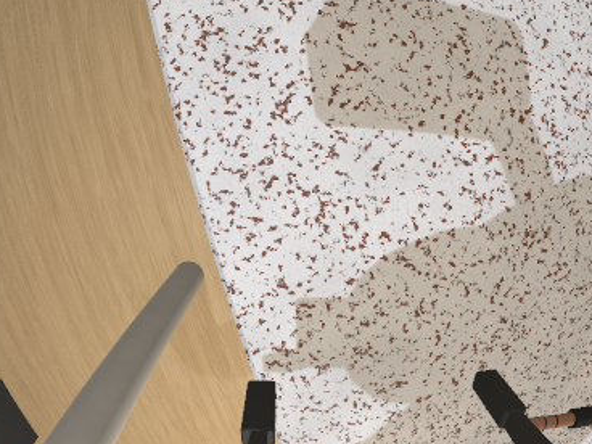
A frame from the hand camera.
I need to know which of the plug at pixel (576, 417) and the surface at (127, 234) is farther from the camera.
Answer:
The surface at (127, 234) sits farther back.
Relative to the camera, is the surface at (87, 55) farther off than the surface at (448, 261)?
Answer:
yes
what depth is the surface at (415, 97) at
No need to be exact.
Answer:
0.10 m.
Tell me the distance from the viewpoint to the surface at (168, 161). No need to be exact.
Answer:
That's 0.98 m.
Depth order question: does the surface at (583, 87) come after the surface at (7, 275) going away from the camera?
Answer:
no
